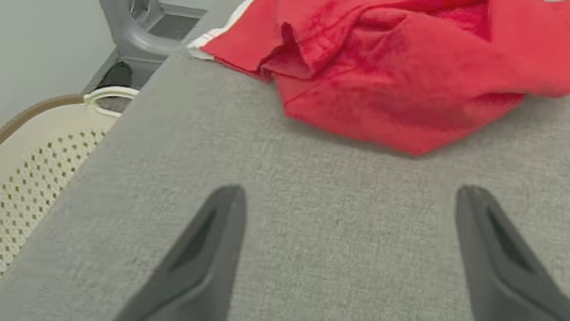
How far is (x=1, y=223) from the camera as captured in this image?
2.088 ft

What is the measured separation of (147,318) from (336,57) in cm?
22.5

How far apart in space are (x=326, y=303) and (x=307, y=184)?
0.066 metres

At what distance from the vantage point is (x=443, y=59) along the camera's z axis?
0.794 feet

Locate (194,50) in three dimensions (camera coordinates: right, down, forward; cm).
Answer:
(-6.2, -7.7, 37.6)

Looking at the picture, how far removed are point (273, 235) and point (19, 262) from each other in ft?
0.435

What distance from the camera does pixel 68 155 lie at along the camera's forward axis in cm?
70.6

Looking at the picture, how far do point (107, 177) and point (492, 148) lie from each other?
0.693 ft

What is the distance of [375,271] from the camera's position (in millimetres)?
232

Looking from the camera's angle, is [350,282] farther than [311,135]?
No

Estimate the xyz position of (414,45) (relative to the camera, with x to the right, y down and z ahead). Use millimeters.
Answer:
(61, -54, 244)

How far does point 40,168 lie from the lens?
68.1 centimetres

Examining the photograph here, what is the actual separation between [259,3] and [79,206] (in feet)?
0.612

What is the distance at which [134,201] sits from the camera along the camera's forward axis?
28.2 centimetres

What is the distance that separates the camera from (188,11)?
3.247 ft

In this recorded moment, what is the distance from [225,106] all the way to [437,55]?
5.35 inches

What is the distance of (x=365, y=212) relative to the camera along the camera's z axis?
253mm

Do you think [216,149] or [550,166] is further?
[216,149]

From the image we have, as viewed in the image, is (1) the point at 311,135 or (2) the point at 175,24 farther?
(2) the point at 175,24

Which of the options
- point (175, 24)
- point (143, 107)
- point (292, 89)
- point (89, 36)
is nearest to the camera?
point (292, 89)

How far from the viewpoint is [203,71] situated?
0.359 metres

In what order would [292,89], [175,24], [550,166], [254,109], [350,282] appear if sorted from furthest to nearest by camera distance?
[175,24]
[254,109]
[292,89]
[550,166]
[350,282]

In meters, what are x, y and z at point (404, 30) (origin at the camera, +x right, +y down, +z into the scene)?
(0.057, -0.061, 0.246)
